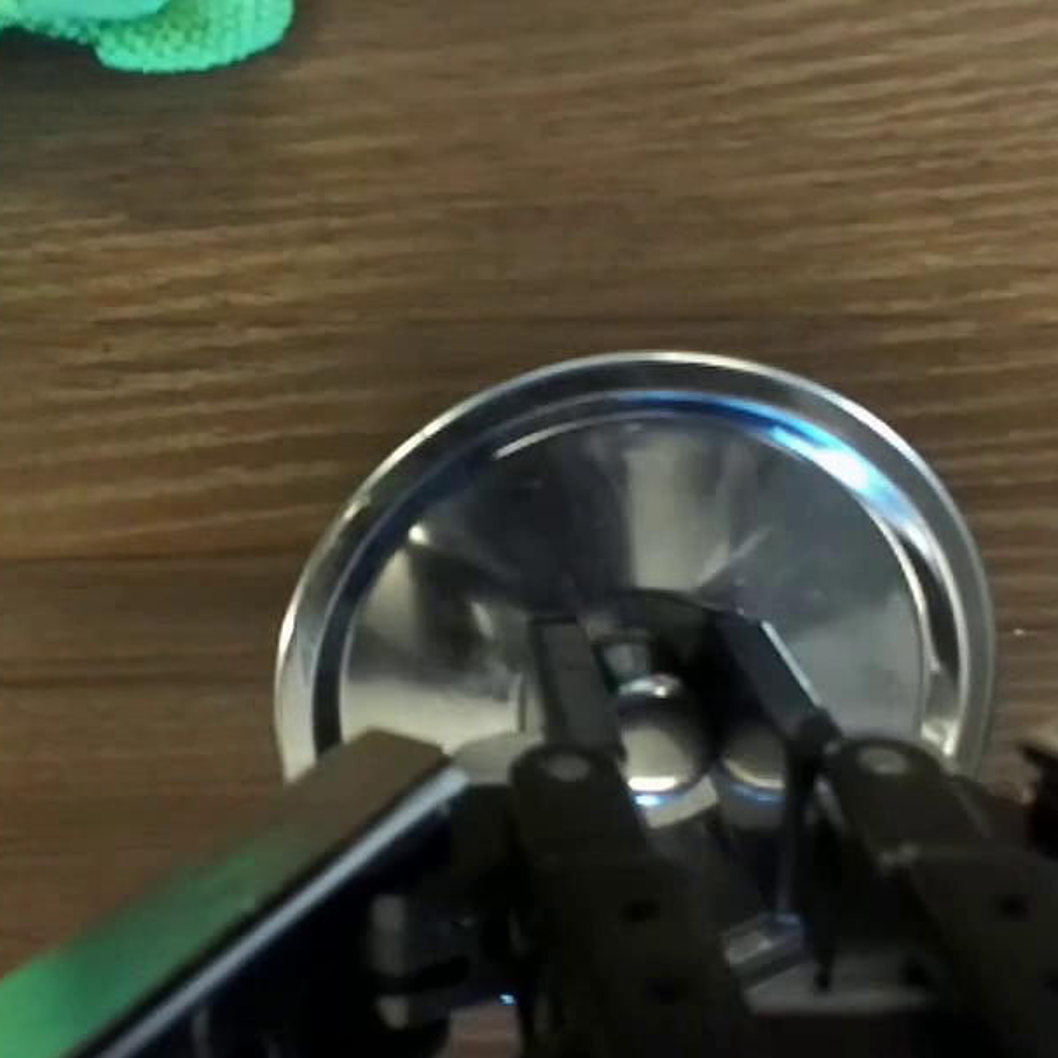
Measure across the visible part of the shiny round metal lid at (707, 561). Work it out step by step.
Real span ≈ 10.0 cm
Edges: (308, 565), (979, 559)
Apparent span = √((979 - 308)² + (565 - 559)²) = 671 px
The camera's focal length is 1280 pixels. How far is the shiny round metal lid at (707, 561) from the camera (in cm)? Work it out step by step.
Depth = focal length · real span / apparent span = 1280 · 10.0 / 671 = 19.1 cm
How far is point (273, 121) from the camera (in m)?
0.185
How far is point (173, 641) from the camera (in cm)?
21.3
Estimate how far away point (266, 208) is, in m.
0.189
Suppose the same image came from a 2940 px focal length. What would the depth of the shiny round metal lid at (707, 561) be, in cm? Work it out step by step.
Depth = focal length · real span / apparent span = 2940 · 10.0 / 671 = 43.8 cm
